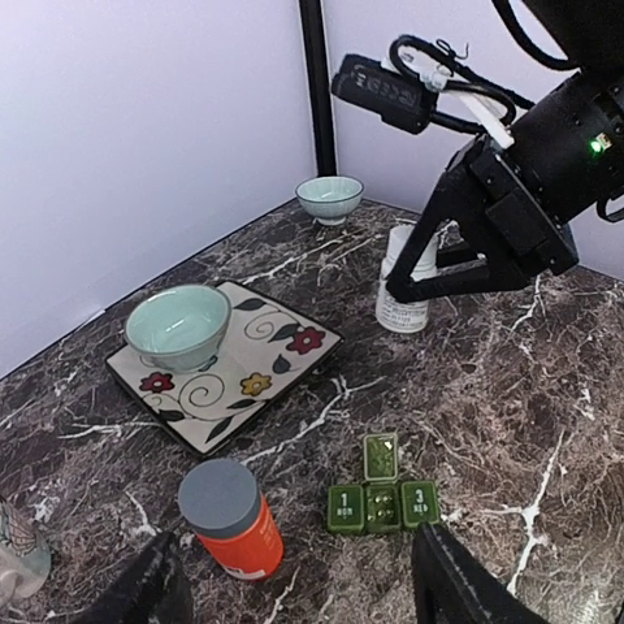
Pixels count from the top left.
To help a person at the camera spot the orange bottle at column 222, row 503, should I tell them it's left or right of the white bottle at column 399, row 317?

left

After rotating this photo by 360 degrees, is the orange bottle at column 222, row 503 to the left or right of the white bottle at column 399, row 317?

left

